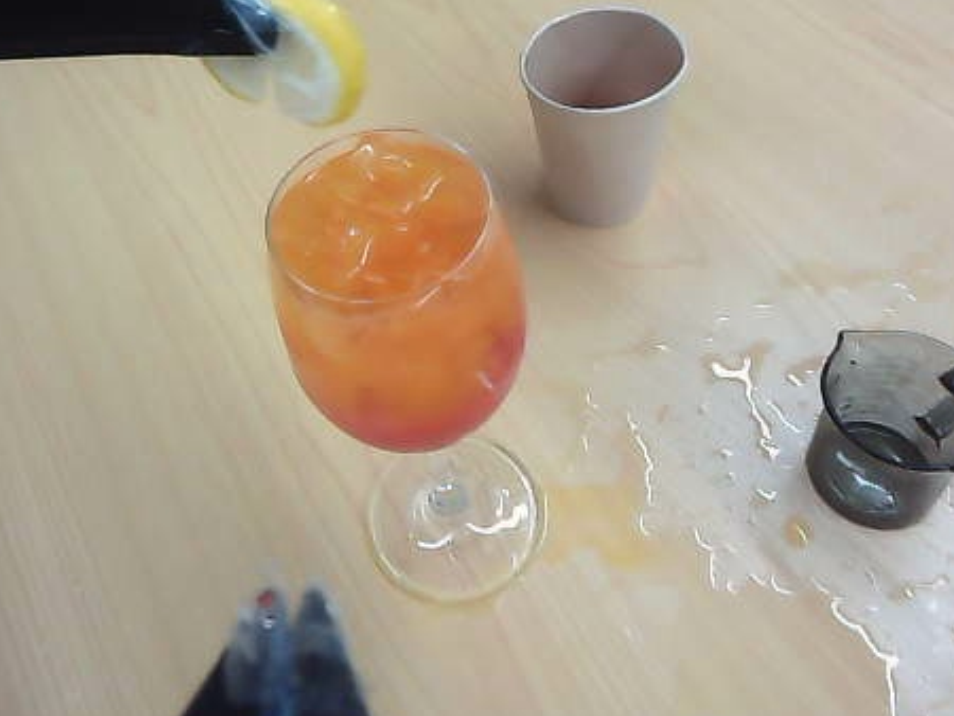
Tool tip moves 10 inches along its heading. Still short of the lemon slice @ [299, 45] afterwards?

No.

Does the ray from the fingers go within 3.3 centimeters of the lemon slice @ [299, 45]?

Yes.

